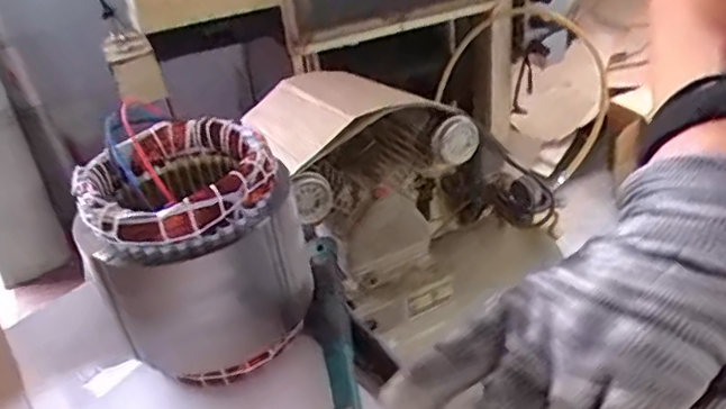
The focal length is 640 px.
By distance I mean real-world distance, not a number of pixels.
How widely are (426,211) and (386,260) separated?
0.30 m

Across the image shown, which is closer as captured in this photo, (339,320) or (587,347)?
(587,347)

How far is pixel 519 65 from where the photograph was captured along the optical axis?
1.56 meters

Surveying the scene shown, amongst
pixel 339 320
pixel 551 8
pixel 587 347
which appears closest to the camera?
pixel 587 347

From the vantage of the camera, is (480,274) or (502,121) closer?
(480,274)

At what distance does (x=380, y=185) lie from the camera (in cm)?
108.9

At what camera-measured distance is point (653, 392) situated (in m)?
0.19

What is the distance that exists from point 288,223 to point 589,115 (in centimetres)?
198.6

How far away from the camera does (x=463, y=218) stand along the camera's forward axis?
1.45 meters

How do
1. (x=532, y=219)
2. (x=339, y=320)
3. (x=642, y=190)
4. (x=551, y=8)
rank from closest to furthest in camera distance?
(x=642, y=190)
(x=339, y=320)
(x=532, y=219)
(x=551, y=8)

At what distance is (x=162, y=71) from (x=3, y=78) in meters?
0.30

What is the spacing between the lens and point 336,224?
101.8 centimetres

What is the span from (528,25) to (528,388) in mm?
1346

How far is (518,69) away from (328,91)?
0.59m

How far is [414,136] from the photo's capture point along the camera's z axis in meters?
1.12

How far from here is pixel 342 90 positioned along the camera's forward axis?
1207 mm

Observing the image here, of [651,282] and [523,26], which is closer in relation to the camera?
[651,282]

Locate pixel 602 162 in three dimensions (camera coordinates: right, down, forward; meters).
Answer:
(0.722, -0.127, 1.935)

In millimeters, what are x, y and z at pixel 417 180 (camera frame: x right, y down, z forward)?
(97, -43, 1147)

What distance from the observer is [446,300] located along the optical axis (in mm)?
1194

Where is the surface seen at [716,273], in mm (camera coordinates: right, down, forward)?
(113, 22, 206)

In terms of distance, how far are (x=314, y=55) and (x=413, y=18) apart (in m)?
0.25

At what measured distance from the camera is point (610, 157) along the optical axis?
1.94 metres
